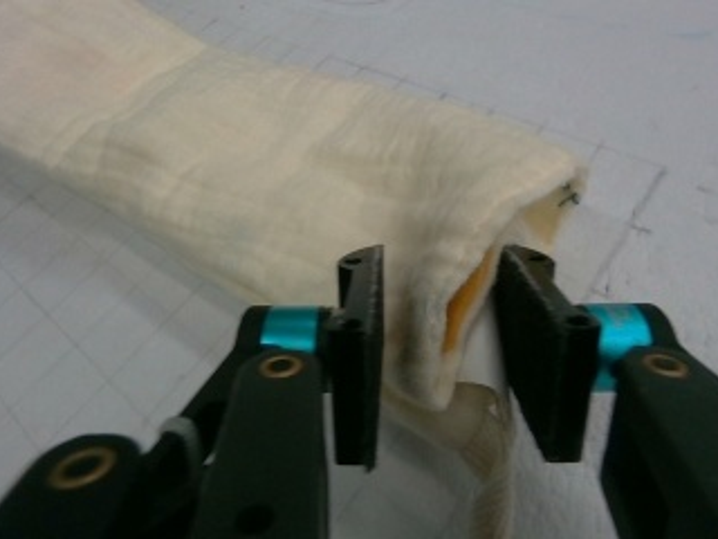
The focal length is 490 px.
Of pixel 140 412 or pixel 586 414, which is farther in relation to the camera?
pixel 140 412

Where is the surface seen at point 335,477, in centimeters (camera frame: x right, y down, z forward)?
(-0.5, 4.8, 11.4)

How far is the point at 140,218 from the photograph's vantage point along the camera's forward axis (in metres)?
0.15

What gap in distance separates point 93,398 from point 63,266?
5.6cm

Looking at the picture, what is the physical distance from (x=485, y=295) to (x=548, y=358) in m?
0.03

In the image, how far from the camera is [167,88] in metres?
0.17

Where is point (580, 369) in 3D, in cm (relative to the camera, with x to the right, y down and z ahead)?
(3.2, 1.5, 6.9)

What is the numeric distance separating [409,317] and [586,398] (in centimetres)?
3.6

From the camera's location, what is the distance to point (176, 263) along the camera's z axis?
0.16 metres

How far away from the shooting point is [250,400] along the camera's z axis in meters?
0.06

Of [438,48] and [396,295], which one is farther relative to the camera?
[438,48]

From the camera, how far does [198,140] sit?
0.15 m

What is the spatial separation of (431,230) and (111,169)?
0.11 metres

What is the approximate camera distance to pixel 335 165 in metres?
0.14

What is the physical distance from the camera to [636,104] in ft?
0.50

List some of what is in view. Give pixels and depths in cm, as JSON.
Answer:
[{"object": "cloth", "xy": [252, 169], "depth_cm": 14.3}]

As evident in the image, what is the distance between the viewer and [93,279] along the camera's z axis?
6.56 inches
